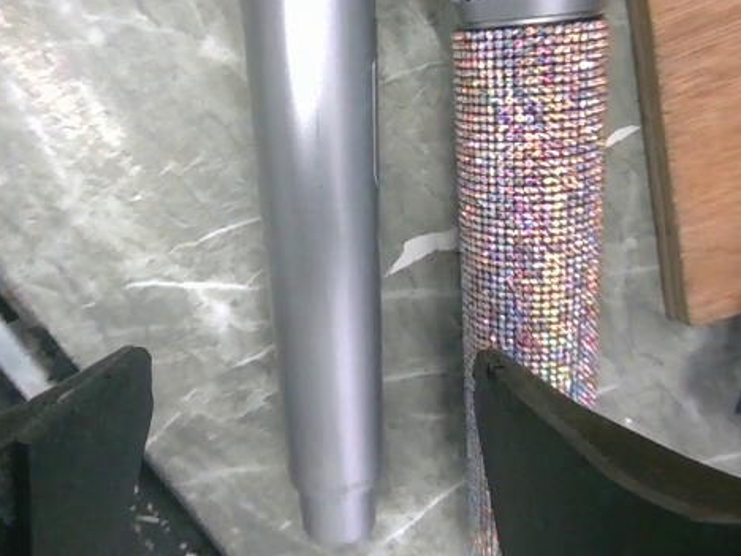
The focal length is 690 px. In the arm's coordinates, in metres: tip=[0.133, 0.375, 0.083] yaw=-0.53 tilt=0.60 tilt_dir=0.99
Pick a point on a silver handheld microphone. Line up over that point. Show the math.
Silver handheld microphone: pixel (317, 198)
Spot straight below the gripper: (310, 303)
Error right in the image ≈ 0.002 m
Error up in the image ≈ 0.029 m
Image right, in the arm's axes = (cos(yaw), sin(yaw)) = (cos(-0.53), sin(-0.53)) = (0.863, -0.506)
Image up, in the arm's axes = (-sin(yaw), cos(yaw)) = (0.506, 0.863)
Move = error right · image right + error up · image up = 0.002 · (0.863, -0.506) + 0.029 · (0.506, 0.863) = (0.016, 0.024) m
Goal = tip + move = (0.133, 0.375) + (0.016, 0.024) = (0.149, 0.399) m
Distance to move = √(0.016² + 0.024²) = 0.029 m
Lined up before the move (within 0.02 m)? 0.029 ≥ 0.02, so no
